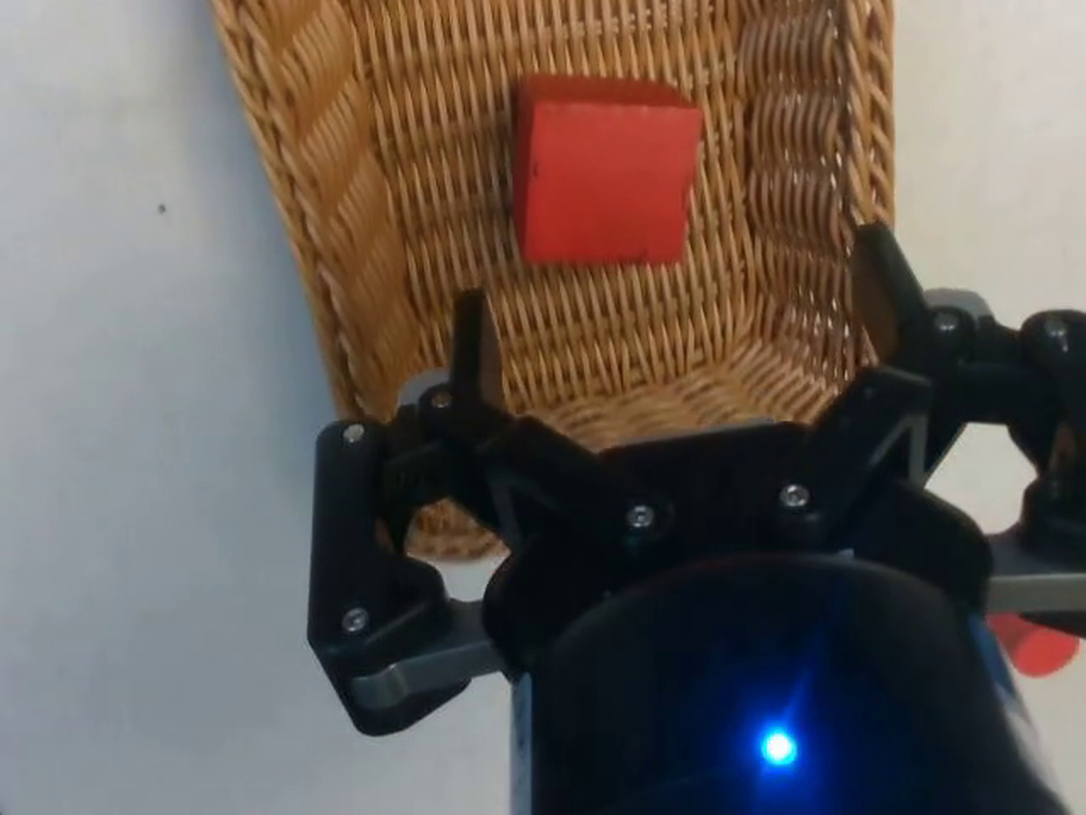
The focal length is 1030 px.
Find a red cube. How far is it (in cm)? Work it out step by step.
Location: (604, 168)
Endpoints: (601, 263), (612, 80)
Size in pixels = √((612 − 601)² + (263 − 80)²) = 183 px
Real size ≈ 5.9 cm
Depth = focal length × real size ÷ size in pixels = 1030 × 5.9 ÷ 183 = 33.2 cm
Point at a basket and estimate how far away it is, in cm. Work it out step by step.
Location: (379, 101)
Endpoints: (287, 224), (849, 224)
Size in pixels = 849 − 287 = 562 px
Real size ≈ 18.1 cm
Depth = focal length × real size ÷ size in pixels = 1030 × 18.1 ÷ 562 = 33.2 cm
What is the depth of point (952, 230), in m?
0.402
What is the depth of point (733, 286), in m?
0.394
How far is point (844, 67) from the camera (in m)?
0.317
